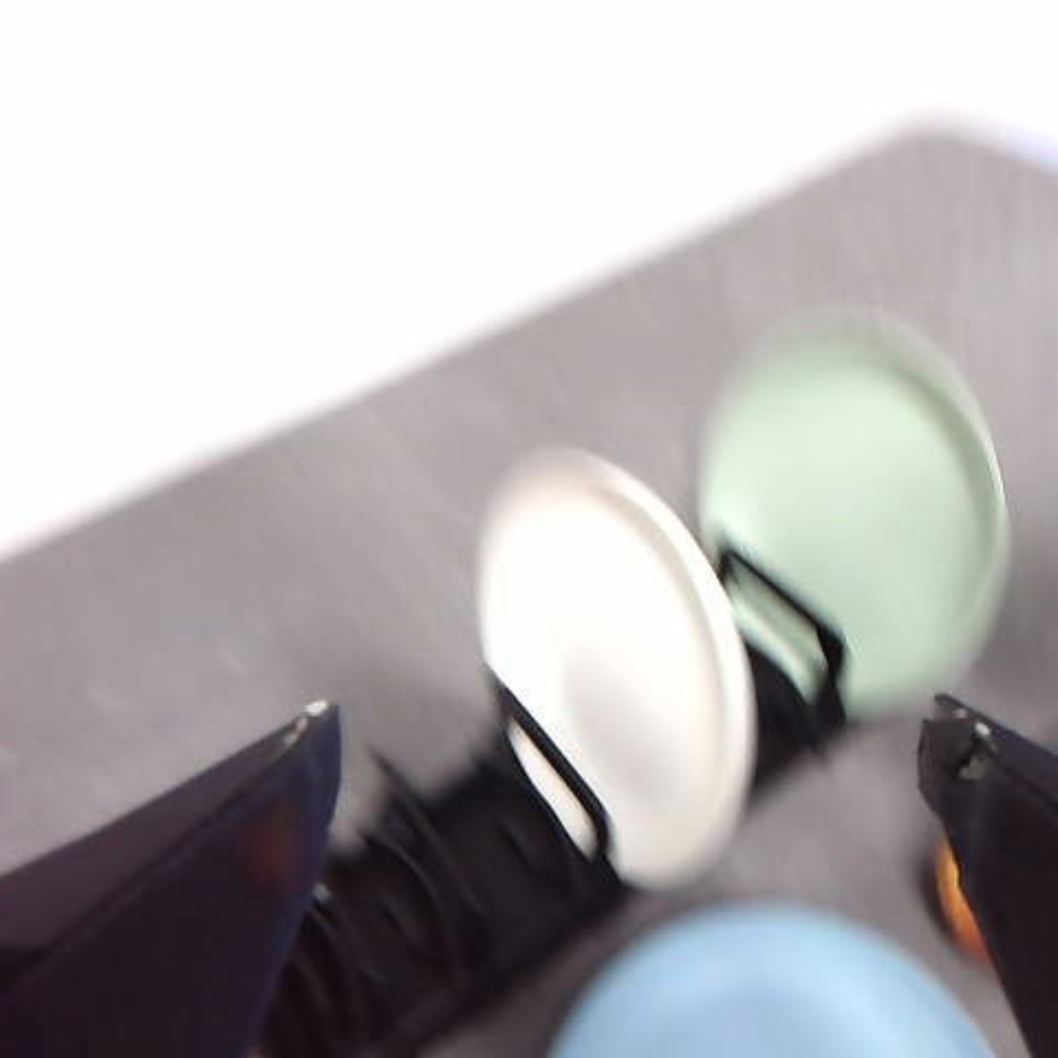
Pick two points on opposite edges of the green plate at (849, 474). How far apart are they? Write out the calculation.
Real size ≈ 15.2 cm
Edge pixels: (778, 579), (977, 408)
Apparent size = √((977 - 778)² + (579 - 408)²) = 262 px
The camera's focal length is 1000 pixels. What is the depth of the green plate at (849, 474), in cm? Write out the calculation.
Distance from the camera = focal length × real size / apparent size = 1000 × 15.2 / 262 = 58.0 cm
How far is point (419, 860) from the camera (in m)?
0.526
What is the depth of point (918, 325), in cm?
86.6
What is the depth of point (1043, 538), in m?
0.681
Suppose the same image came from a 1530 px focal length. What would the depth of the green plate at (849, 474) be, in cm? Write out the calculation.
Distance from the camera = focal length × real size / apparent size = 1530 × 15.2 / 262 = 88.8 cm
